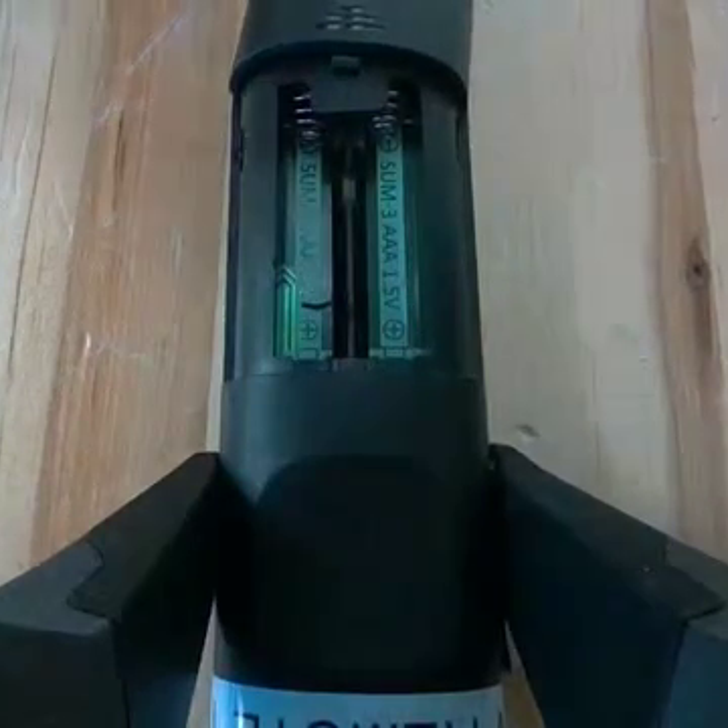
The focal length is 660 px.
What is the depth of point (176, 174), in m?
0.130
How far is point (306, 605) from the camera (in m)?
0.083
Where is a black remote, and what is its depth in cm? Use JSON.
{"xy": [344, 407], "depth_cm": 8.7}
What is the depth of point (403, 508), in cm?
8.4
